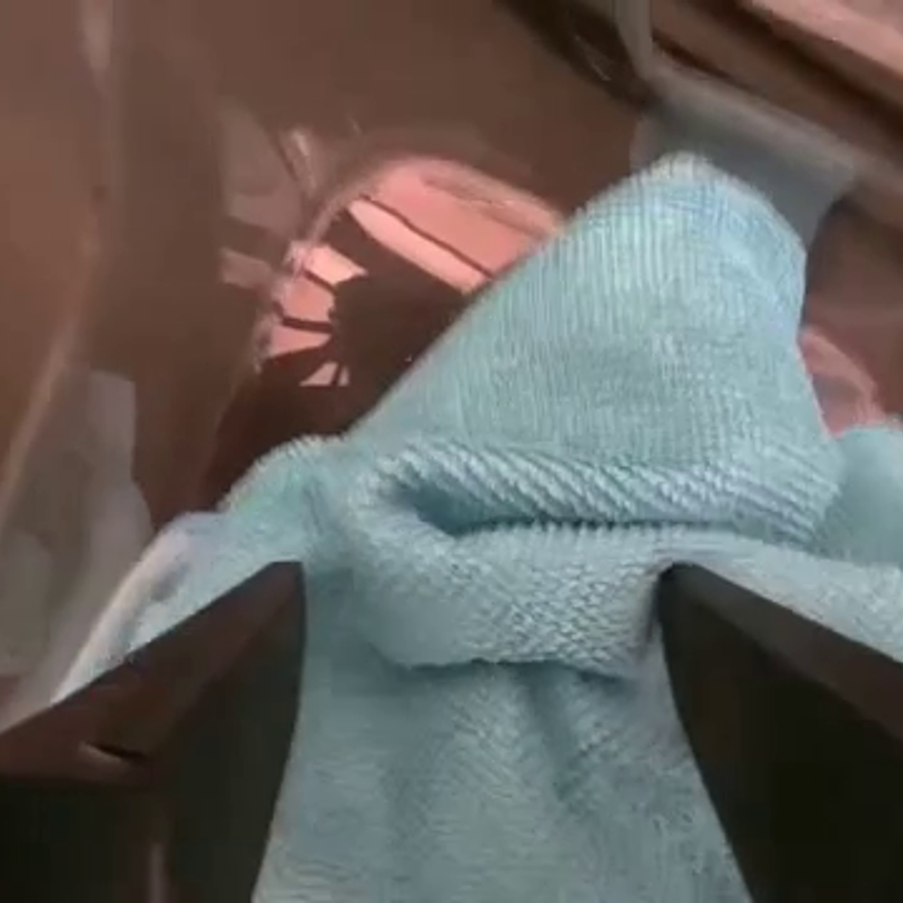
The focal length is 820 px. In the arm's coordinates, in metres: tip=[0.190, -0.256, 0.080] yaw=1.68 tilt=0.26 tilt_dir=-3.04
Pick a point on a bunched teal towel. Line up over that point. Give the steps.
Bunched teal towel: pixel (588, 477)
Going straight down, the gripper lands at: (495, 596)
Error right in the picture ~ 0.012 m
Error up in the picture ~ 0.017 m
Picture right, in the arm's axes = (cos(yaw), sin(yaw)) = (cos(1.68), sin(1.68)) = (-0.109, 0.994)
Picture up, in the arm's axes = (-sin(yaw), cos(yaw)) = (-0.994, -0.109)
Move = error right * picture right + error up * picture up = 0.012 * (-0.109, 0.994) + 0.017 * (-0.994, -0.109) = (-0.018, 0.010) m
Target = tip + move = (0.190, -0.256) + (-0.018, 0.010) = (0.172, -0.246) m
Distance to move = sqrt((-0.018)**2 + 0.010**2) = 0.021 m
Lined up to begin with (within 0.02 m)? 0.021 >= 0.02, so no
